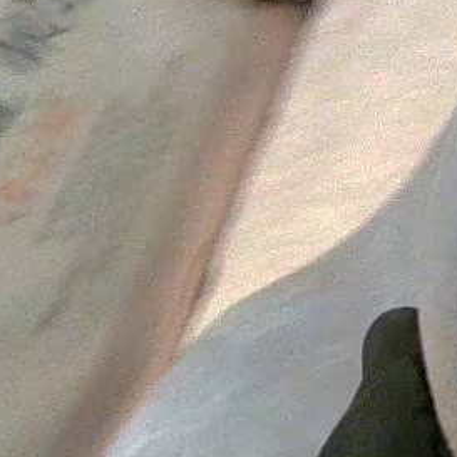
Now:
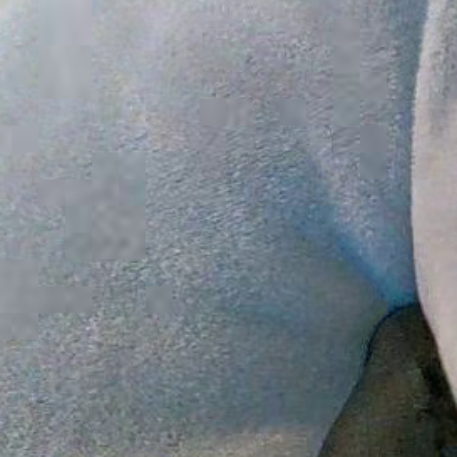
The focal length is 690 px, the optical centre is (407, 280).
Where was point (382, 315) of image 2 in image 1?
moved
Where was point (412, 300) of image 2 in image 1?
moved
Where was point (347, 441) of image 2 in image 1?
on the gripper
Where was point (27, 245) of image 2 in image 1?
out of view
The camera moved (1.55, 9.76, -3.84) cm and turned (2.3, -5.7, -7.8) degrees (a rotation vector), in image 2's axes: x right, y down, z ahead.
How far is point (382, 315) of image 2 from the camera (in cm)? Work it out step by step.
In image 1: it moved, so can't triangulate
Estimated depth ~ 8.8 cm
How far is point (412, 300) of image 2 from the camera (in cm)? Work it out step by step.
In image 1: it moved, so can't triangulate
Estimated depth ~ 8.6 cm
